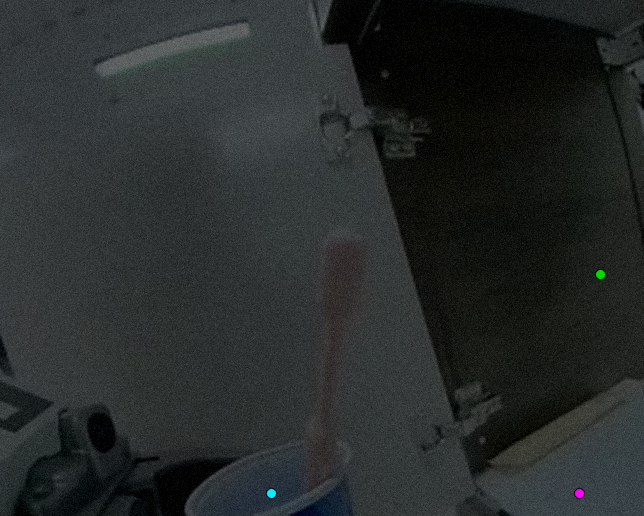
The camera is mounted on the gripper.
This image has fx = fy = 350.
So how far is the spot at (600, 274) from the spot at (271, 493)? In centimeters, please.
That's roughly 44.1 centimetres.
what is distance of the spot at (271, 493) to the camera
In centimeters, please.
Its depth is about 15.7 centimetres.
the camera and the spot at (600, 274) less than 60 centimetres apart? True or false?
True.
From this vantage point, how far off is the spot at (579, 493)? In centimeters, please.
About 20.3 centimetres.
